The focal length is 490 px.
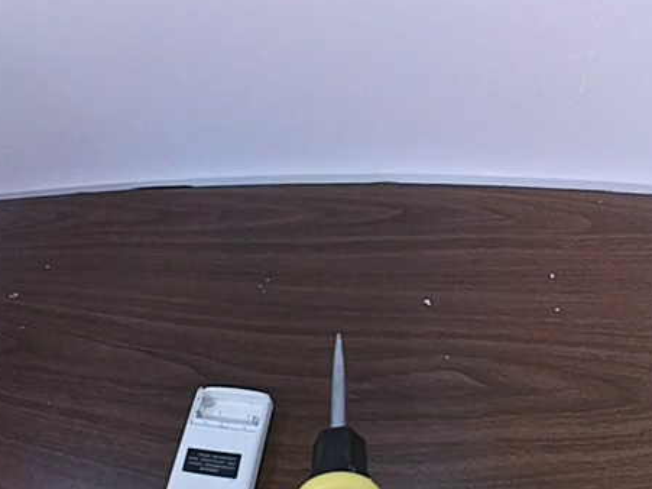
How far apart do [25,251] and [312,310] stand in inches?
14.15

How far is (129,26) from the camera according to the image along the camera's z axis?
1.485ft

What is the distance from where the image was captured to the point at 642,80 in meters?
0.403

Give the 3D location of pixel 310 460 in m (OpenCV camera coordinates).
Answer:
(-0.010, 0.138, 0.293)

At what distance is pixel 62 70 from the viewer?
49.2 cm

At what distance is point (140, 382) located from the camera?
0.351 metres

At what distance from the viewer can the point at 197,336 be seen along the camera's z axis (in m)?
0.379

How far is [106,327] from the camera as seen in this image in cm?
39.8

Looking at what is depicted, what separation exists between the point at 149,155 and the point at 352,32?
10.91 inches

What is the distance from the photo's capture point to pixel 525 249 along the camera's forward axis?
41.1 centimetres

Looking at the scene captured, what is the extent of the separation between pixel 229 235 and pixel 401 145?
0.198 metres

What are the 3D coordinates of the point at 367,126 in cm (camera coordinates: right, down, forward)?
(4.3, -12.1, 49.3)

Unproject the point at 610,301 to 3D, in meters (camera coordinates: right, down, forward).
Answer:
(0.234, 0.044, 0.356)

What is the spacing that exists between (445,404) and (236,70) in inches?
14.54

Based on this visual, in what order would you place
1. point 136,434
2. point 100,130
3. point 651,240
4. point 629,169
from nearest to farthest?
point 136,434
point 651,240
point 629,169
point 100,130

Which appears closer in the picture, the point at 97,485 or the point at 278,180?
the point at 97,485

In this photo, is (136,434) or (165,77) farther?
(165,77)

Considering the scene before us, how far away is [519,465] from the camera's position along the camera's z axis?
0.271m

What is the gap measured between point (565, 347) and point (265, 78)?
0.370 meters

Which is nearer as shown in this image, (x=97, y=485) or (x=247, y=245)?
(x=97, y=485)

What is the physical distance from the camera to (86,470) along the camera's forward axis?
0.969 ft

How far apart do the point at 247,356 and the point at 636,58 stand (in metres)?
0.452

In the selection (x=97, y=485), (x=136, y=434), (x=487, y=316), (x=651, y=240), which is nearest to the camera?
(x=97, y=485)
